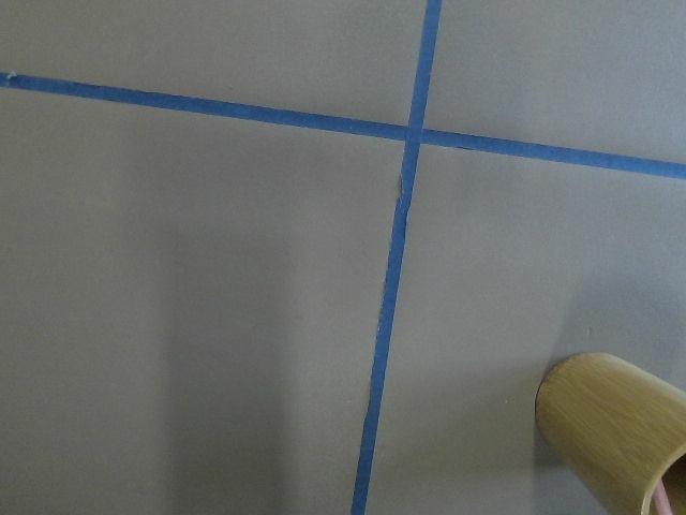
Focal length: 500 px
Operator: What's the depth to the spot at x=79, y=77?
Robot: 34.6 centimetres.
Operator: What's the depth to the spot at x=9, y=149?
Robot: 35.0 centimetres.
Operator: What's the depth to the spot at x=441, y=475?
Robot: 36.3 centimetres.
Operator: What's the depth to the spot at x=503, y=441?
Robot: 36.1 centimetres.
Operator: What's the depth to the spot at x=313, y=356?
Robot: 35.8 centimetres.
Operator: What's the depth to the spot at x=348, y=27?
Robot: 34.1 centimetres.
